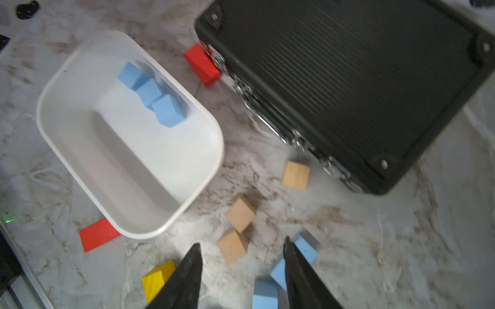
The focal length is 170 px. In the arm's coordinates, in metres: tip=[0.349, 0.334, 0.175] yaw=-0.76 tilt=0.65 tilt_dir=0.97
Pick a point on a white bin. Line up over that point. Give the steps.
White bin: pixel (141, 166)
Spot straight below the gripper: (257, 214)
Offset right in the image ≈ -0.178 m
Offset up in the image ≈ 0.060 m
Image right, in the arm's axes = (cos(yaw), sin(yaw)) = (cos(-0.76), sin(-0.76)) = (0.725, -0.689)
Image up, in the arm's axes = (-sin(yaw), cos(yaw)) = (0.689, 0.725)
Move = offset right · image right + offset up · image up = -0.178 · (0.725, -0.689) + 0.060 · (0.689, 0.725) = (-0.088, 0.166) m
New position = tip + move = (0.349, 0.334) + (-0.088, 0.166) = (0.261, 0.500) m
Distance to move = √((-0.088)² + 0.166²) = 0.188 m
Already lined up (within 0.02 m)? 0.188 ≥ 0.02, so no
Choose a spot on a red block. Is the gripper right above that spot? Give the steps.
Red block: pixel (100, 232)
Spot straight below the gripper: (257, 214)
Offset right in the image ≈ -0.213 m
Offset up in the image ≈ -0.026 m
Image right, in the arm's axes = (cos(yaw), sin(yaw)) = (cos(-0.76), sin(-0.76)) = (0.725, -0.689)
Image up, in the arm's axes = (-sin(yaw), cos(yaw)) = (0.689, 0.725)
Move = offset right · image right + offset up · image up = -0.213 · (0.725, -0.689) + (-0.026) · (0.689, 0.725) = (-0.172, 0.128) m
New position = tip + move = (0.349, 0.334) + (-0.172, 0.128) = (0.177, 0.462) m
Distance to move = √((-0.172)² + 0.128²) = 0.214 m
Lined up (within 0.02 m)? 0.214 ≥ 0.02, so no
